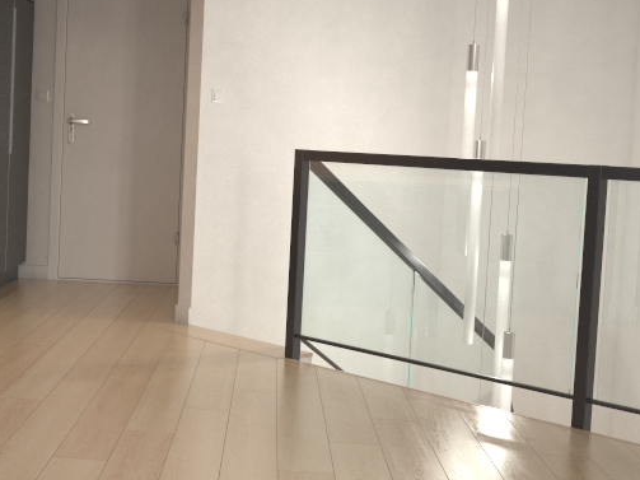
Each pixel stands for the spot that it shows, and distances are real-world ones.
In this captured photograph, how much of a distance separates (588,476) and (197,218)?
3.00 m

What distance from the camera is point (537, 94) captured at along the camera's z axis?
25.5ft

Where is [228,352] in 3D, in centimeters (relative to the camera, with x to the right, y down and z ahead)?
(-45, 55, 550)

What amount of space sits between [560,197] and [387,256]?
89cm

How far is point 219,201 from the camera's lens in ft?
20.7

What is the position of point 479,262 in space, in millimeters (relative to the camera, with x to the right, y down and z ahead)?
(649, 93, 4717)

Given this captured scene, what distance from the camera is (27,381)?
15.1 feet

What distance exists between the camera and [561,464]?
3894mm

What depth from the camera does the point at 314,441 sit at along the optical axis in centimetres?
397

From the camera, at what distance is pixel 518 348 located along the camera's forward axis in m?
4.60

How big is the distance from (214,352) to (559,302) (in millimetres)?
1776

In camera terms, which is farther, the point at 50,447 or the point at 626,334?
the point at 626,334

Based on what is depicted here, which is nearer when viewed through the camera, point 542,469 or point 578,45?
point 542,469

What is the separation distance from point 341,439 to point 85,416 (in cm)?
93

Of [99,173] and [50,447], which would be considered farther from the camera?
[99,173]

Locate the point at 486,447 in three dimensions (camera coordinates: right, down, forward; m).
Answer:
(0.58, 0.73, 4.04)

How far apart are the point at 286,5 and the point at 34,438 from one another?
139 inches

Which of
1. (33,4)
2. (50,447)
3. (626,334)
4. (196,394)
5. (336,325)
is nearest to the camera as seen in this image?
(50,447)

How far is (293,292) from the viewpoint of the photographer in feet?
17.7

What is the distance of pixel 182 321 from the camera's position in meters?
6.25

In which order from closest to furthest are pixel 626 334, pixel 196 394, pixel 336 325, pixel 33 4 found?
pixel 626 334 → pixel 196 394 → pixel 336 325 → pixel 33 4

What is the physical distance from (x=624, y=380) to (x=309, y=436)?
3.94ft

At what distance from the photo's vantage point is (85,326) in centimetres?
596
